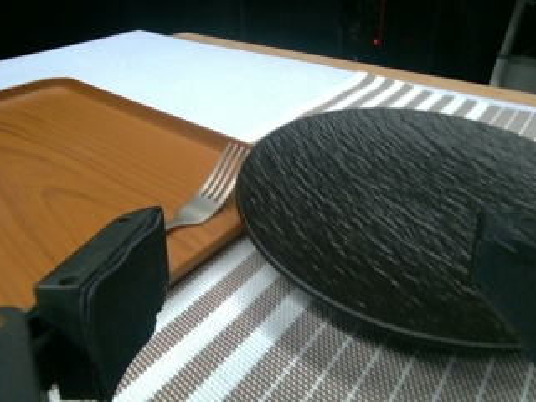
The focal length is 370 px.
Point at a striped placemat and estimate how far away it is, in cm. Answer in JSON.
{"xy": [250, 342], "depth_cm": 15.8}
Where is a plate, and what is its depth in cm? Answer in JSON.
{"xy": [369, 183], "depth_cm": 23.2}
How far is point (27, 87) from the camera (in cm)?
41.6
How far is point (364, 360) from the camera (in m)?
0.149
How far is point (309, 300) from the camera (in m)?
0.175
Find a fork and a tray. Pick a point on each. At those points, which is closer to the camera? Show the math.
Fork: at (201, 206), depth ≈ 22.9 cm
Tray: at (57, 154), depth ≈ 30.0 cm
Compare the depths: 22.9 < 30.0
Closer: fork
